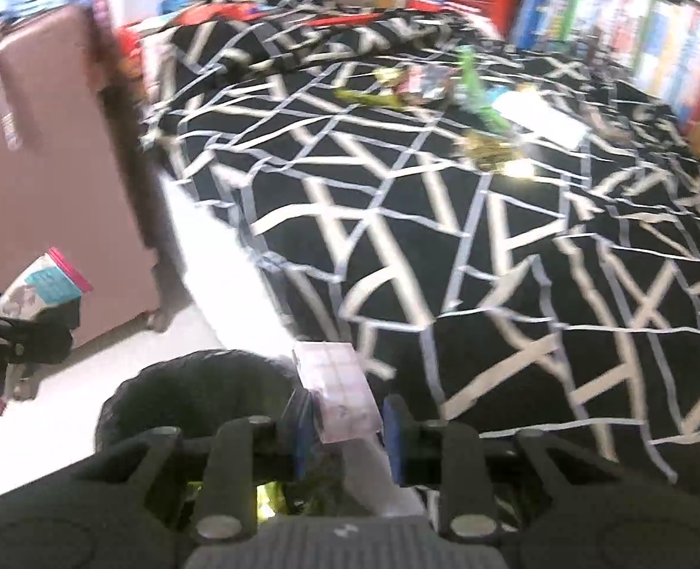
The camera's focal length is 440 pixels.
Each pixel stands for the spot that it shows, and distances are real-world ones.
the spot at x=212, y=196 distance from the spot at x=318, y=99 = 152 mm
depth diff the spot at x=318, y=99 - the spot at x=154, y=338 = -556 mm
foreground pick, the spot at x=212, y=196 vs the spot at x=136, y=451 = The spot at x=136, y=451
